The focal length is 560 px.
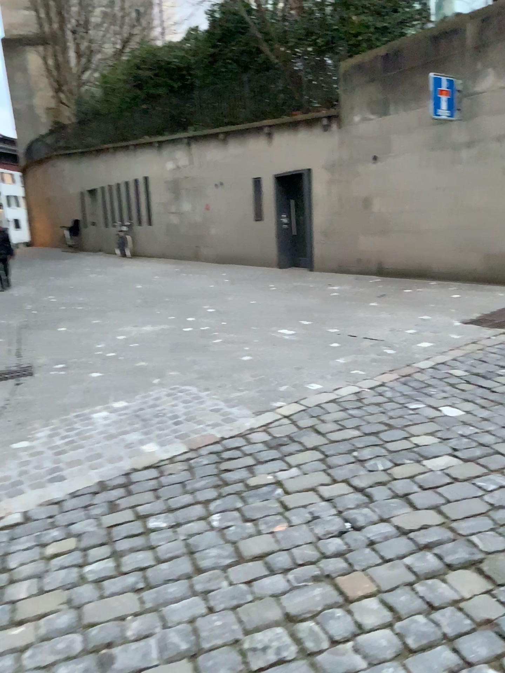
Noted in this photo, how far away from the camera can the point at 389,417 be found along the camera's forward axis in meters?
3.44

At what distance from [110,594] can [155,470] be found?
1.01 m

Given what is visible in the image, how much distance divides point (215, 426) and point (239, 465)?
590 mm

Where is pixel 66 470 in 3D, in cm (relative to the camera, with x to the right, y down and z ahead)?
(-104, 80, 314)

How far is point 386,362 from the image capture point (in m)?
4.52

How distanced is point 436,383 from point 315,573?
7.44ft

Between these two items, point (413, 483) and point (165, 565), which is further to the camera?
point (413, 483)

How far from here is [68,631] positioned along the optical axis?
1.89 metres

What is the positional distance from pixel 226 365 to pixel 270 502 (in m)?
2.31

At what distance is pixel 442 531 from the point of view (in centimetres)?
222

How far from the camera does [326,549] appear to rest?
2.19 m

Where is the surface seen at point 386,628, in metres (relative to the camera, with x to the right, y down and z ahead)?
(0.42, 0.94, 1.76)

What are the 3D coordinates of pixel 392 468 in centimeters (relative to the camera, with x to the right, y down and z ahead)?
(70, 69, 279)

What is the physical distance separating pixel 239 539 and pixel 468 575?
89 cm

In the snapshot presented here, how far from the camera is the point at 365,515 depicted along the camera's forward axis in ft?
7.85

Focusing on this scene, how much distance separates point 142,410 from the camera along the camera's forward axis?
396 centimetres

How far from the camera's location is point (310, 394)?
399 centimetres

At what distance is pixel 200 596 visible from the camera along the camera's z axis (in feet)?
6.55

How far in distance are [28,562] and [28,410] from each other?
2.07 m
